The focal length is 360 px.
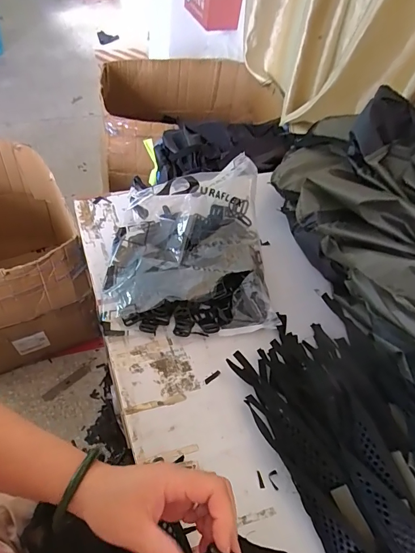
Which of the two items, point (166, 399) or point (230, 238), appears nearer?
point (166, 399)

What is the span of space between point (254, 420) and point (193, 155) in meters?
0.779

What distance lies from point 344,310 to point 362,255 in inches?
6.16

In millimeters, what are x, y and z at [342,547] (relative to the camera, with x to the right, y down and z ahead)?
(144, 291, 369)

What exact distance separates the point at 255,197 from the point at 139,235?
0.237 meters

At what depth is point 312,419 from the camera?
455mm

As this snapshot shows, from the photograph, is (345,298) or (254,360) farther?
(345,298)

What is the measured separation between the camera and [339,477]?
41.2 cm

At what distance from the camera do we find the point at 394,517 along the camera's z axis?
377 millimetres

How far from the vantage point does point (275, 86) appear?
4.978 ft

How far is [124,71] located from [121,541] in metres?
1.628

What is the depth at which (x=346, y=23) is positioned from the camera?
119.4cm

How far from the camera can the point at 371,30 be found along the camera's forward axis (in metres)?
0.960

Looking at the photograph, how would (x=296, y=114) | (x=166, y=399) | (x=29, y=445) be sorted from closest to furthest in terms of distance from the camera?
(x=29, y=445), (x=166, y=399), (x=296, y=114)

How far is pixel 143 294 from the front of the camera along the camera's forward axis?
51.5 cm

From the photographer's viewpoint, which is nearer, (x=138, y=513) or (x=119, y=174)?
(x=138, y=513)

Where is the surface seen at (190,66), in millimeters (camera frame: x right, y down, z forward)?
(-77, -825, 1572)

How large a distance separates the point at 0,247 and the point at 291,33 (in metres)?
1.357

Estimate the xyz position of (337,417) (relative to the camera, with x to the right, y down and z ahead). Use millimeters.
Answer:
(161, 179, 452)

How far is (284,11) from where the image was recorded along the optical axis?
1.425 metres

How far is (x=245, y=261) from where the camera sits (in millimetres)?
590

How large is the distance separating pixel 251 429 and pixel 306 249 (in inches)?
13.88

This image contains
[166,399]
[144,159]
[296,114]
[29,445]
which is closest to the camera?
[29,445]
